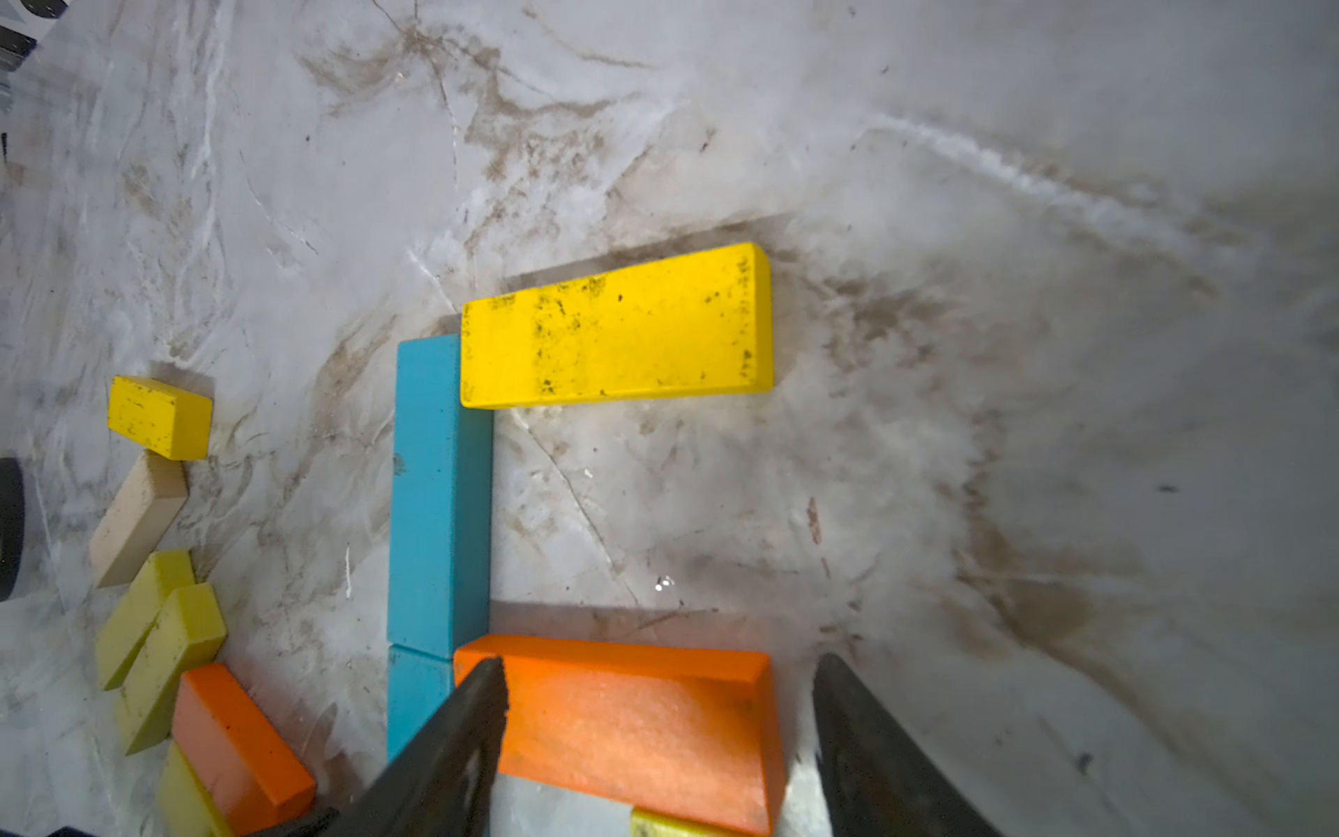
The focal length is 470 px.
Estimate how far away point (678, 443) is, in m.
0.12
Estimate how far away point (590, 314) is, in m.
0.12
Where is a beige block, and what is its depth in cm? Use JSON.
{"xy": [150, 498], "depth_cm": 23.9}
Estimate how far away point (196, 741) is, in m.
0.20
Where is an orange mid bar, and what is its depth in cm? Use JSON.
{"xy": [639, 725], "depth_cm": 10.7}
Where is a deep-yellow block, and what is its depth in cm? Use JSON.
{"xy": [662, 329], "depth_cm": 10.9}
